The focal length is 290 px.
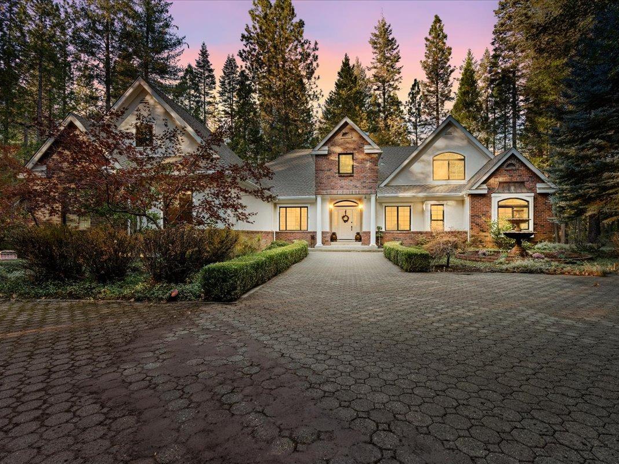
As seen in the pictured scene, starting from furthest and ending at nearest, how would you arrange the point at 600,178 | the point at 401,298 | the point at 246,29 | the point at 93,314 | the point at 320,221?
the point at 246,29, the point at 320,221, the point at 600,178, the point at 401,298, the point at 93,314

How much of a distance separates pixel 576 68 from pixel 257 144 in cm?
2621

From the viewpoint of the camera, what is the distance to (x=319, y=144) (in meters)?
18.3

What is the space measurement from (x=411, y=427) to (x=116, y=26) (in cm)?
3014

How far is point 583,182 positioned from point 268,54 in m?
26.7

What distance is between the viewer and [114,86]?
2337 cm

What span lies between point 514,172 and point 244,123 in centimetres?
2684

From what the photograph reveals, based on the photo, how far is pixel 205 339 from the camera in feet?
13.6

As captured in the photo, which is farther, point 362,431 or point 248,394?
point 248,394

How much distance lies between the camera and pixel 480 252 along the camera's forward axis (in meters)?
13.8

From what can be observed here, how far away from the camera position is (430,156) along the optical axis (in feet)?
62.7

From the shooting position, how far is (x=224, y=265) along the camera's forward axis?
6.51 metres

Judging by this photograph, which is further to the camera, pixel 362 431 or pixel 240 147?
pixel 240 147

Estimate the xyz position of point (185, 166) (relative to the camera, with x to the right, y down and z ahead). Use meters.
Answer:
(-3.49, -1.86, 8.26)

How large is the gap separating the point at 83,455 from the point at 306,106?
32.8m

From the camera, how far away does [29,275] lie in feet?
24.4

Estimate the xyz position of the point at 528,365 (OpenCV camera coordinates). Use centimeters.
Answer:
(252, 154, 336)

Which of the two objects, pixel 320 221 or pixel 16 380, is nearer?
pixel 16 380

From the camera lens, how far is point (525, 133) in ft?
86.2

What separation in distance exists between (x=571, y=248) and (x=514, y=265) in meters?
5.88

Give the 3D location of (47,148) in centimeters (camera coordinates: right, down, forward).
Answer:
(-1334, -427, 1492)

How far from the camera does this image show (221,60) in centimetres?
3614

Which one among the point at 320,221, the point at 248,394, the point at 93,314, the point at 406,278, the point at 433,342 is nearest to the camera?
the point at 248,394
